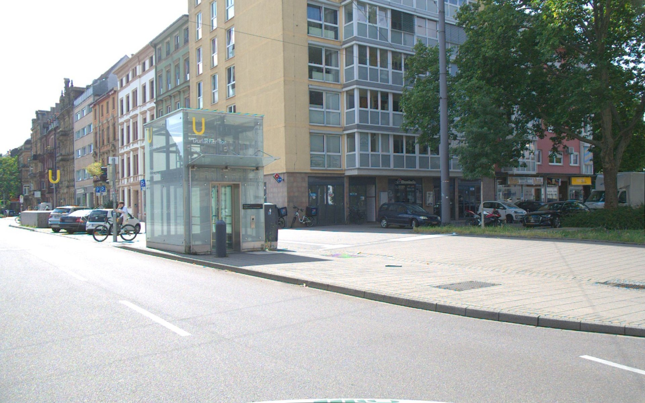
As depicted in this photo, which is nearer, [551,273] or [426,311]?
[426,311]

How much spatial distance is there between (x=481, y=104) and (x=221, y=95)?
22973 millimetres

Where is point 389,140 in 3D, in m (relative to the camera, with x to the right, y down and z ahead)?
(4.15, -3.74, 36.67)

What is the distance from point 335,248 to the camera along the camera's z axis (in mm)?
18870

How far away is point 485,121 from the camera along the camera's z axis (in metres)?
23.5

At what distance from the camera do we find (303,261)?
14.6 m

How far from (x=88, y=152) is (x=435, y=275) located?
77225mm

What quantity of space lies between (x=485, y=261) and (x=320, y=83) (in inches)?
908

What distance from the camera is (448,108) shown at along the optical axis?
29.0m

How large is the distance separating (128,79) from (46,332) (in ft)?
199

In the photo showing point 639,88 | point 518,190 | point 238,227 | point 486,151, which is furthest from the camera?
point 518,190

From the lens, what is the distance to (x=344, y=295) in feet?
31.7

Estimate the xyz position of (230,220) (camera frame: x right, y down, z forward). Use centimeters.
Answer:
(-321, 70, 1797)

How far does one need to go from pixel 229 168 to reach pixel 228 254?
9.60 feet

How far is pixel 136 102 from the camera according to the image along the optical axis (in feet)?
194

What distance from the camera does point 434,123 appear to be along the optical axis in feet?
96.5

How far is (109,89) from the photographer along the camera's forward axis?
77.1 m

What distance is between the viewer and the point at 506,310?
307 inches

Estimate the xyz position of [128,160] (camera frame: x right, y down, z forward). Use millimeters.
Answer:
(-22980, -4118, 62520)

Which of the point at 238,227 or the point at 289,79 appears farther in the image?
the point at 289,79

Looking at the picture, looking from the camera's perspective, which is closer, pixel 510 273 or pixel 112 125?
pixel 510 273

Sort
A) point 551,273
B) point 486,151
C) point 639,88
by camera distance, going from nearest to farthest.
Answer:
point 551,273 < point 486,151 < point 639,88

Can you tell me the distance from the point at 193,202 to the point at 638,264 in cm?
1206
